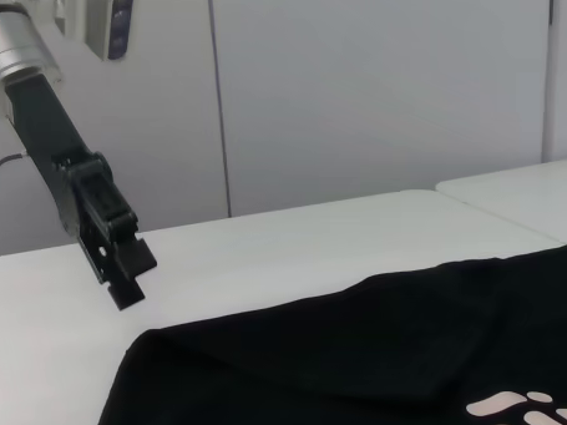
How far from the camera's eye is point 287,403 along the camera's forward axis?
1.423 ft

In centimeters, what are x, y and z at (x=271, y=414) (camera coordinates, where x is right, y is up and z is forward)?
(-0.7, -11.3, 42.5)

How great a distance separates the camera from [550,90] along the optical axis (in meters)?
0.936

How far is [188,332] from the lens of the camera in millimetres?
523

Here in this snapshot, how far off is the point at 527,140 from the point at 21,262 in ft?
2.014

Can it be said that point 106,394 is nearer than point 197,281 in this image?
Yes

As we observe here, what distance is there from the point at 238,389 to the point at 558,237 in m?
0.368

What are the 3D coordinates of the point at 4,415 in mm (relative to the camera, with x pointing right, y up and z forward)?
(-163, -119, 457)

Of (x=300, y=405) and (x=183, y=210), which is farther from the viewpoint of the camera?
(x=183, y=210)

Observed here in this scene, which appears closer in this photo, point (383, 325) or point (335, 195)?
point (383, 325)

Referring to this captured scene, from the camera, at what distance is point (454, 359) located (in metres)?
0.469

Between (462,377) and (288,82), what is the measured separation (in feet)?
1.639

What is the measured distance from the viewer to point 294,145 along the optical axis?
893mm

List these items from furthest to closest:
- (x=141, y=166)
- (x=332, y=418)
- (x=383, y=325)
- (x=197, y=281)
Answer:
(x=141, y=166)
(x=197, y=281)
(x=383, y=325)
(x=332, y=418)

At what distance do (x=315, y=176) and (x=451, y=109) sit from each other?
0.186 metres

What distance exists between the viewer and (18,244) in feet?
2.852

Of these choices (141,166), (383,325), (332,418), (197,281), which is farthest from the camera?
(141,166)

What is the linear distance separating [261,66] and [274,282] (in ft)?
1.068

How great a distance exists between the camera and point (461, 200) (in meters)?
0.815

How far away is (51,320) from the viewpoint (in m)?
0.585

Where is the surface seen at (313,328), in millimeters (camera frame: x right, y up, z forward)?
(21, -80, 518)

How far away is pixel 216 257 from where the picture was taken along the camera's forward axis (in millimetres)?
692

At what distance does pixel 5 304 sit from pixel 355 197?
44.1 cm
